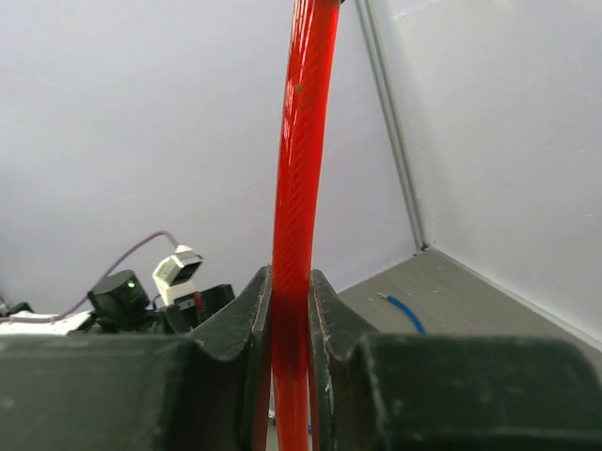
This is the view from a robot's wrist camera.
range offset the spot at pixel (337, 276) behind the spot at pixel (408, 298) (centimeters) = 17.9
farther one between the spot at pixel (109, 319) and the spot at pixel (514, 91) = spot at pixel (514, 91)
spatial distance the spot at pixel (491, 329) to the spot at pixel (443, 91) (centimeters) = 48.0
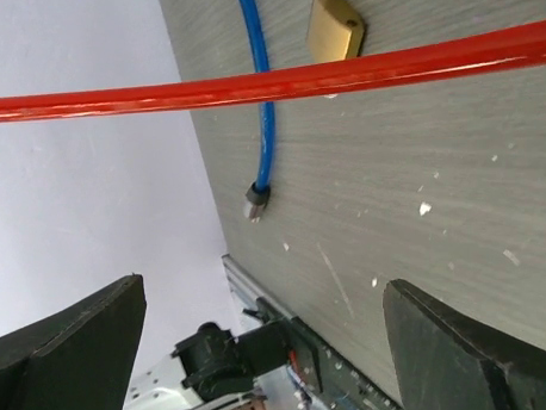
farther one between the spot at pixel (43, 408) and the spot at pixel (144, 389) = spot at pixel (144, 389)
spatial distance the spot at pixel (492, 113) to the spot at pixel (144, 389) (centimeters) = 52.7
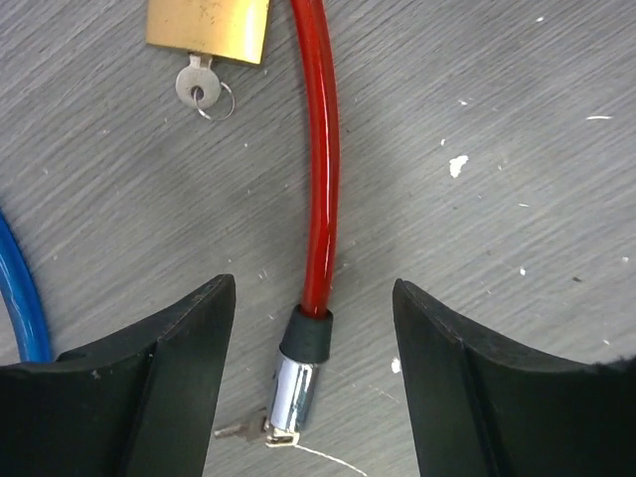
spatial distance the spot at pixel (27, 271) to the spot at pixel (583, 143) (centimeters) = 27.3
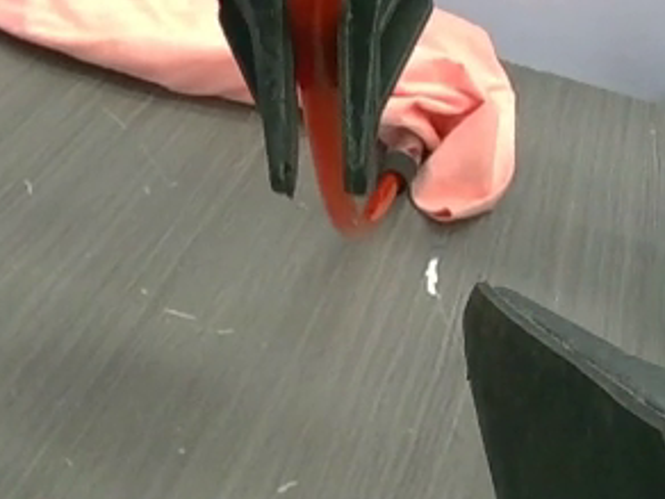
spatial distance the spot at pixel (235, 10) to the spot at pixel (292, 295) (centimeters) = 26.4
